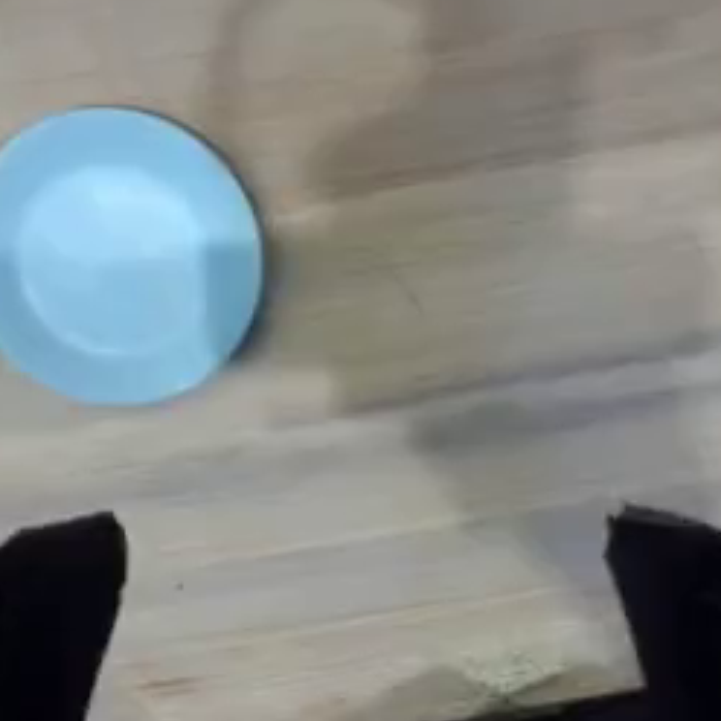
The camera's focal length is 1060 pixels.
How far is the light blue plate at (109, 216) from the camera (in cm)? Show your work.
Real span ≈ 11.3 cm
Opposite edges: (113, 109), (113, 402)
Span in the image = 402 − 109 = 293 px
Depth = focal length × real span / span in the image = 1060 × 11.3 / 293 = 40.9 cm
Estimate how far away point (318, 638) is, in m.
0.476
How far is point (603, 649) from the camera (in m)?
0.484
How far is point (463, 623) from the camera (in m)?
0.478
